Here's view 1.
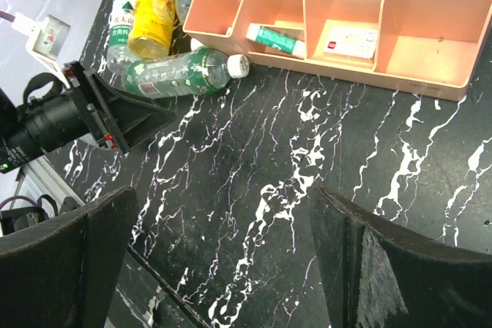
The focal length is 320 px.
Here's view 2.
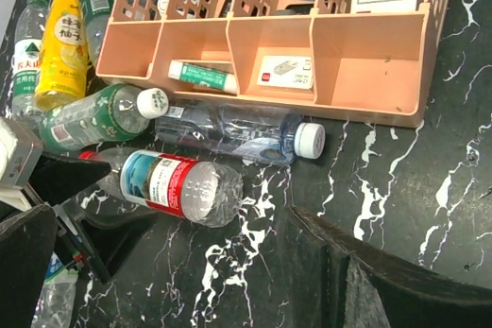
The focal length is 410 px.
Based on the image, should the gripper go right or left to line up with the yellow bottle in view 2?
left
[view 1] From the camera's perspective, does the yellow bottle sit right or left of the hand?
left
